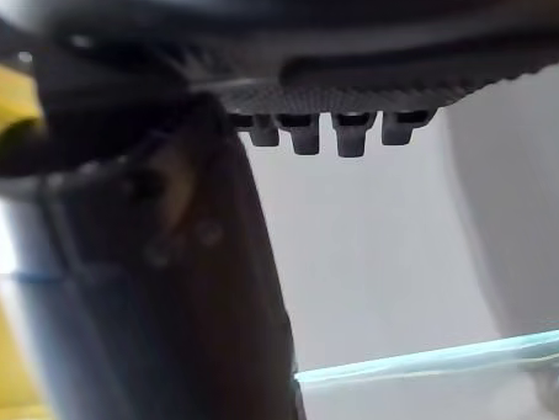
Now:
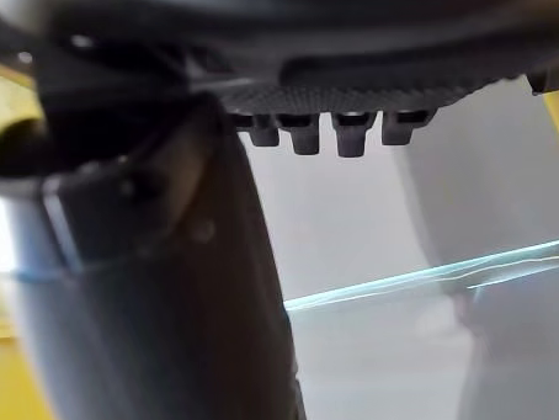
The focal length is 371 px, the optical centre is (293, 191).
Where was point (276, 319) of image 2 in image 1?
on the gripper
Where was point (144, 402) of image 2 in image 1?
moved
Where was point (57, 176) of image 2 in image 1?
on the gripper
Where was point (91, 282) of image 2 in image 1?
on the gripper
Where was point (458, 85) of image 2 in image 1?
on the gripper
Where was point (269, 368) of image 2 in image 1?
on the gripper
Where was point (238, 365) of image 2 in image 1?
on the gripper
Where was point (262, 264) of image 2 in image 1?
on the gripper
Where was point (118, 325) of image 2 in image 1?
on the gripper
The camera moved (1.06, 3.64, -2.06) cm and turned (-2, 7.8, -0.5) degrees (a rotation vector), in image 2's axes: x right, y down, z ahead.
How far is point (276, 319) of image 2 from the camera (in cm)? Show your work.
In image 1: it moves with the camera, so can't triangulate
Estimated depth: about 8.9 cm
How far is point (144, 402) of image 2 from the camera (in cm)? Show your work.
In image 1: it moved, so can't triangulate
Estimated depth: about 7.1 cm
